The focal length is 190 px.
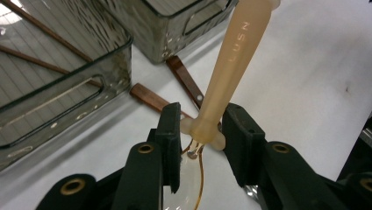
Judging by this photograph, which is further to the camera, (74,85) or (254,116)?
(254,116)

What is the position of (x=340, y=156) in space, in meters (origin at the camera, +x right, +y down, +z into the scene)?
(0.197, 0.065, 0.240)

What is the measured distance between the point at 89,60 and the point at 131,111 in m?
0.073

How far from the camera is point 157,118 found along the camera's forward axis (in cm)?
20.6

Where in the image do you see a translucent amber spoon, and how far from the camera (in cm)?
[232,56], 8.4 cm

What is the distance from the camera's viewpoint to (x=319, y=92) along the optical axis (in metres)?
0.272

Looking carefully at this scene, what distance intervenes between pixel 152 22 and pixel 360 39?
384mm

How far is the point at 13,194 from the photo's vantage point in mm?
154

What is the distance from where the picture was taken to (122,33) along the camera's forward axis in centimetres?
15.1

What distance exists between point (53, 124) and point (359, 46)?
463mm

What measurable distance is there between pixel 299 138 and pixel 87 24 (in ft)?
0.927

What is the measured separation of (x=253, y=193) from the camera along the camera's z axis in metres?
0.197

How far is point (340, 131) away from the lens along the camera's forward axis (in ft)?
0.834

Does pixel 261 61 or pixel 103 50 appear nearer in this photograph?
pixel 103 50

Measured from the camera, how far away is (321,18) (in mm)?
337

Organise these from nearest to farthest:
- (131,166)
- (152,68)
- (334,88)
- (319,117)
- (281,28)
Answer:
(131,166), (152,68), (319,117), (334,88), (281,28)

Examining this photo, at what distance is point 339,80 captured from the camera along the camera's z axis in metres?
0.290

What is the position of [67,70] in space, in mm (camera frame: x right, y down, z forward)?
(-124, -37, 198)
